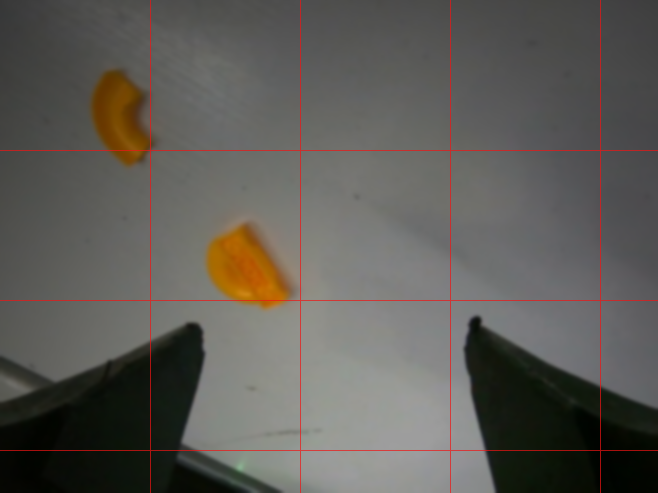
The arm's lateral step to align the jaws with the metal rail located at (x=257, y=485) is 3in left.
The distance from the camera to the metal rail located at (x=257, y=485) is 14in.
